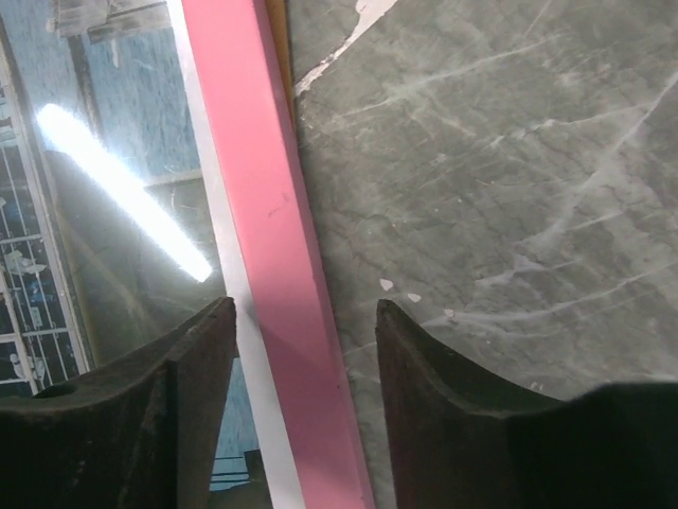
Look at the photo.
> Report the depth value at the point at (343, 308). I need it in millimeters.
I'd say 164 mm.
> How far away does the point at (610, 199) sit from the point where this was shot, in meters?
0.151 m.
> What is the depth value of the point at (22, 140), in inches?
6.2 in, roughly.
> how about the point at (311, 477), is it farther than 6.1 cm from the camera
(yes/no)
Yes.
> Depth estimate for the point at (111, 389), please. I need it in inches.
That's 2.9 in.
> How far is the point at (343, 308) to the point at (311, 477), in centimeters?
About 5.7 cm, straight-line.
